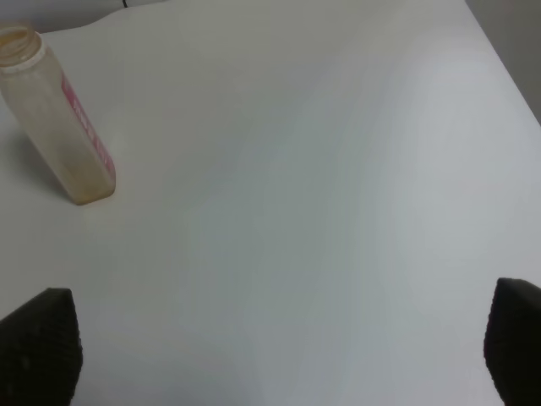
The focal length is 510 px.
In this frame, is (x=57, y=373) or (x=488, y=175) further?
(x=488, y=175)

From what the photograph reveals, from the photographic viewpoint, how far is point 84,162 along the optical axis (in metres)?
0.402

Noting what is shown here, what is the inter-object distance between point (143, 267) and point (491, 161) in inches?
11.79

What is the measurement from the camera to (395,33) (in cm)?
55.6

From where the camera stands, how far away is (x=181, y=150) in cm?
46.8

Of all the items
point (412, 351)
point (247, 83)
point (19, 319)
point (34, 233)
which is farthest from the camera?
point (247, 83)

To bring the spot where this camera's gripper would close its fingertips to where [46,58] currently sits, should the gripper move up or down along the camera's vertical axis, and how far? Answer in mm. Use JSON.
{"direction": "up", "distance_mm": 124}

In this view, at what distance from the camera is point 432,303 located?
0.362 meters

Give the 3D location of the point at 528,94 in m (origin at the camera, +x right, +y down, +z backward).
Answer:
(0.290, -0.123, -0.589)

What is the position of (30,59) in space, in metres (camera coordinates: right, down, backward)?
(-0.152, -0.090, -0.327)

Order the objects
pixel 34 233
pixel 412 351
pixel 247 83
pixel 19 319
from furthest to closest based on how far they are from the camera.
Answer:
pixel 247 83 → pixel 34 233 → pixel 412 351 → pixel 19 319

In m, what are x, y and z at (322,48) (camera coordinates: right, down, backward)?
(0.053, -0.164, -0.549)

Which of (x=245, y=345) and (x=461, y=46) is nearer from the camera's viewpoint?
(x=245, y=345)

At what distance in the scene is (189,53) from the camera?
1.826ft

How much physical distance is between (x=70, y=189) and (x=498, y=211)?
341mm

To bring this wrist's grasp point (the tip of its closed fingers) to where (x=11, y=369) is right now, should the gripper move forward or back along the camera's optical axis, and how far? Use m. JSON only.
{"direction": "back", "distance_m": 0.030}

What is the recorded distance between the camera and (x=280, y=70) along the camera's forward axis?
0.530 metres

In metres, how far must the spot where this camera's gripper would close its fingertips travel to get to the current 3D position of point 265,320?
0.247

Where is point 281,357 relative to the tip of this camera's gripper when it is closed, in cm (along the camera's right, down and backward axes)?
(0.4, 7.3, -22.5)

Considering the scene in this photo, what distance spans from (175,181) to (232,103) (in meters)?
0.107

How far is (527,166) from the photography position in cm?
43.3

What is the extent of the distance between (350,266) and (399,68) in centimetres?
23.8

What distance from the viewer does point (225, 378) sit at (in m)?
0.339

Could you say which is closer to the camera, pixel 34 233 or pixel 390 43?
pixel 34 233

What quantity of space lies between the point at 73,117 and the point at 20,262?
0.124 meters

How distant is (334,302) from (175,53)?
1.099 ft

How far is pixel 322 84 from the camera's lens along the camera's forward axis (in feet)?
1.684
